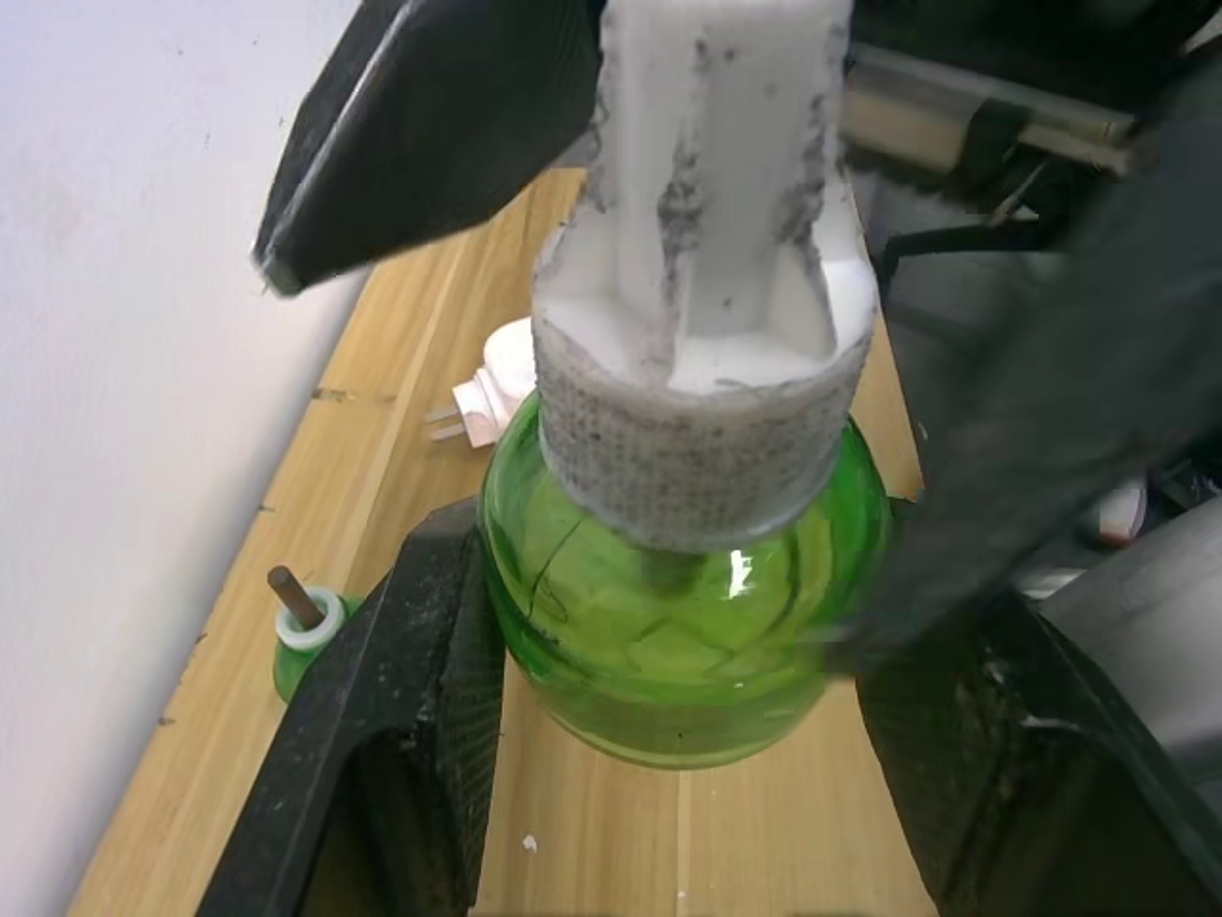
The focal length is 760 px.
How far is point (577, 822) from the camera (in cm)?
24.2
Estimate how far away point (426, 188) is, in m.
0.073
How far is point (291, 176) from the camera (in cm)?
6.8
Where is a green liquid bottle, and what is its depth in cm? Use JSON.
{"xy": [673, 660], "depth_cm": 6.7}
